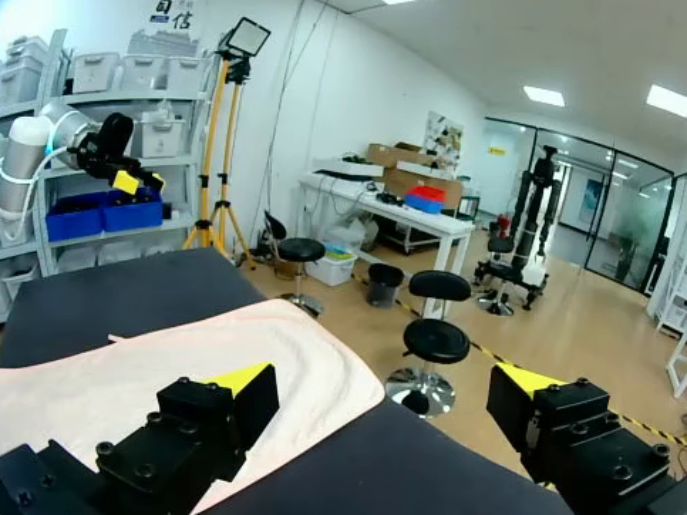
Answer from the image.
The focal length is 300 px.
What distance is the point at <322, 339> from the camera at?
=> 0.53 m.
What depth would a depth sensor at the camera report for the towel seen at <140, 372>?
=> 0.38 m.
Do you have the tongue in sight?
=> No.
How far from the camera would you say the point at <441, 490> is?
=> 0.27 m.
